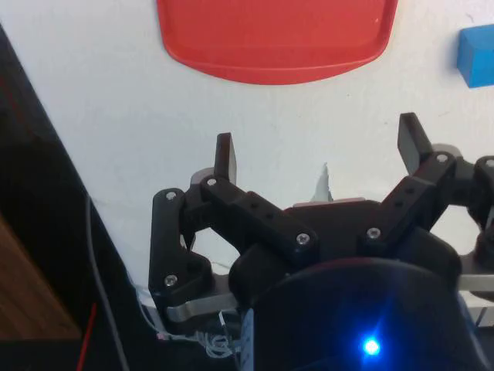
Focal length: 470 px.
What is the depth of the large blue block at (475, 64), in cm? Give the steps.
Real size ≈ 6.7 cm
Edge pixels: (475, 27), (475, 87)
Apparent size = 87 − 27 = 60 px
Depth = focal length × real size ÷ apparent size = 470 × 6.7 ÷ 60 = 52.5 cm
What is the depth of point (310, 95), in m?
0.607
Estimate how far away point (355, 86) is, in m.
0.596
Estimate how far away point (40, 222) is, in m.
1.252
